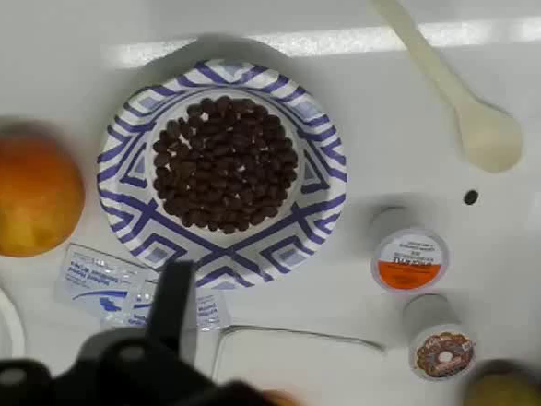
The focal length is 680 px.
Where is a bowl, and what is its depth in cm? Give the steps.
Location: (320, 163)
Endpoints: (110, 229), (333, 125)
Span in the image = √((333 − 110)² + (229 − 125)²) = 246 px
True span ≈ 15.2 cm
Distance = focal length × true span ÷ span in the image = 680 × 15.2 ÷ 246 = 42.0 cm
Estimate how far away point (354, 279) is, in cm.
49.1
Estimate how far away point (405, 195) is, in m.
0.462
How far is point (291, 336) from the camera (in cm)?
50.8
